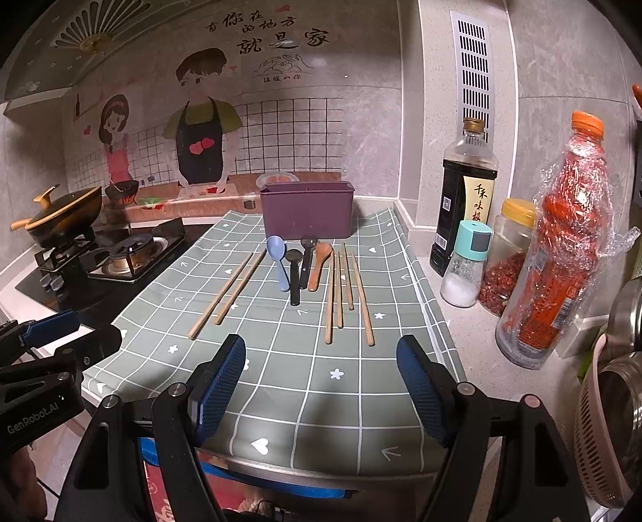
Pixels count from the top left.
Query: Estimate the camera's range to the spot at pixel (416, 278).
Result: 36.5 cm
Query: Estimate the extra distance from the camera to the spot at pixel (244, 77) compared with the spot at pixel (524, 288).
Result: 29.1 cm
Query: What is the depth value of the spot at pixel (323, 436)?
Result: 15.7 cm
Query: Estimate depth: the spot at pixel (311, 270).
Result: 41.4 cm
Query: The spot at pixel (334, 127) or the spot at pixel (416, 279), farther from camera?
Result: the spot at pixel (334, 127)
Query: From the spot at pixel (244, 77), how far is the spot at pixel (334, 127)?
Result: 27.4 cm
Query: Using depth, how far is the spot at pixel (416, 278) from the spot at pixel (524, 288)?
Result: 17.6 cm
